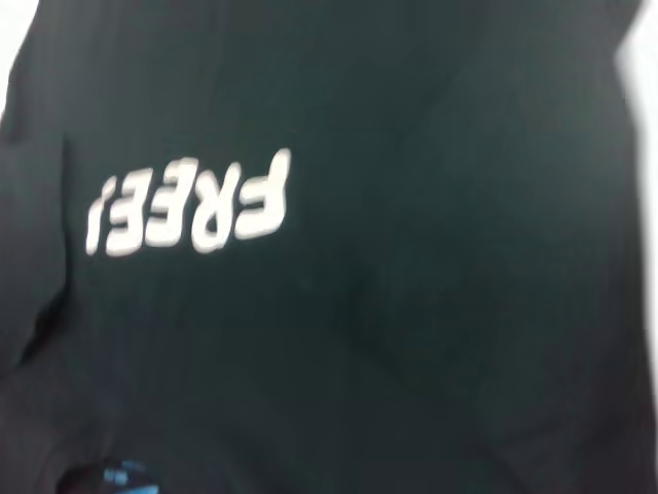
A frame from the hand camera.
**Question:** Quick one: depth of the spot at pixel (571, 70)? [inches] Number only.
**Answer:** 10.3

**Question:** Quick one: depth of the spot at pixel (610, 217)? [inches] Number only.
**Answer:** 9.3

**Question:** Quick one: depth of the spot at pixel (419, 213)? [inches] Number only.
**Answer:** 11.1

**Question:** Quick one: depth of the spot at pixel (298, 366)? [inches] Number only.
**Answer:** 11.6

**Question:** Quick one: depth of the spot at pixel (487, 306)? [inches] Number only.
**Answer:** 9.9

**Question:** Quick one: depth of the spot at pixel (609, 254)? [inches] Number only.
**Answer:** 9.1

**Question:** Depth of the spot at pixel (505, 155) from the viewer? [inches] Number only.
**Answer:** 10.5

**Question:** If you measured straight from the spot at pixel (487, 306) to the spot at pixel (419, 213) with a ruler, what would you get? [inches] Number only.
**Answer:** 2.2

